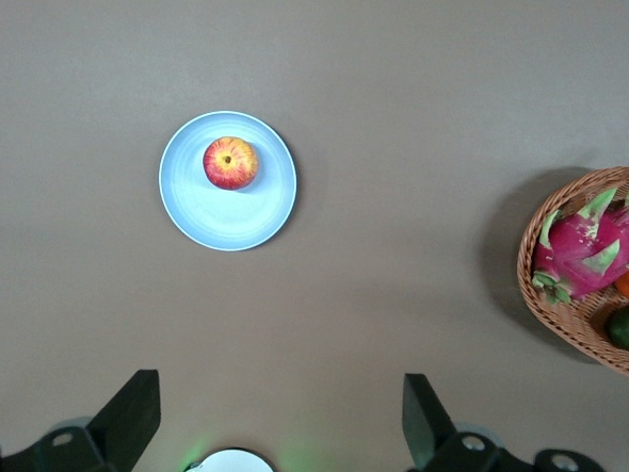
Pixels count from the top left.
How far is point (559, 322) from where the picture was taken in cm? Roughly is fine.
58 centimeters.
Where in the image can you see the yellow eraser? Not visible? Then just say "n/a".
n/a
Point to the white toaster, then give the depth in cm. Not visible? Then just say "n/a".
n/a
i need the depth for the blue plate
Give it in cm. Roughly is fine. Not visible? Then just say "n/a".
61 centimeters.
